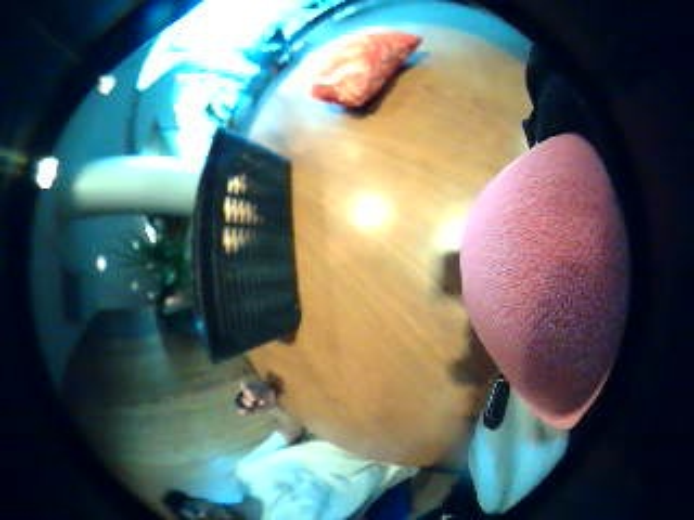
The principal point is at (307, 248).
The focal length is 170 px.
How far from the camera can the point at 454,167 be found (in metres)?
0.099

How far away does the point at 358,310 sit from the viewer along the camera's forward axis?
17.0 centimetres

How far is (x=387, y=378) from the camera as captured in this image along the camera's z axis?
0.451 ft

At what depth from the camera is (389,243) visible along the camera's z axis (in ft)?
0.483

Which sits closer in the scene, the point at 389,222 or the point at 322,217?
the point at 389,222

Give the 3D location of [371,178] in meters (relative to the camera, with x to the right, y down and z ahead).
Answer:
(0.066, -0.073, 0.160)

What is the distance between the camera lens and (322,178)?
0.214 metres

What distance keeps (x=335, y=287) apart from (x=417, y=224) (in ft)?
0.375

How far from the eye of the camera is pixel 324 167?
21.1 cm

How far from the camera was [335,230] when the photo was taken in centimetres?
19.8

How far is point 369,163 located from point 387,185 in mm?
34

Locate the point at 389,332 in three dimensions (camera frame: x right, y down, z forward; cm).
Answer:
(7.8, 8.2, 14.3)

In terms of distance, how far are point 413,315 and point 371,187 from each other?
0.424ft

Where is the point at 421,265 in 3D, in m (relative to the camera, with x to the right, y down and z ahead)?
(0.095, 0.014, 0.124)

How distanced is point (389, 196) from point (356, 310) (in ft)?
0.405

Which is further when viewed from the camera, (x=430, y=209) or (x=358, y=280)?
(x=358, y=280)

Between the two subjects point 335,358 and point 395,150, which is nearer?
point 395,150

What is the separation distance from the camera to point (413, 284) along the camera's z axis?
129 mm

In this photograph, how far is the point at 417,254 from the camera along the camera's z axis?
127 millimetres

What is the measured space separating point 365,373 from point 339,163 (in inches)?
9.92

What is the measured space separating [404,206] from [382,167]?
48 mm
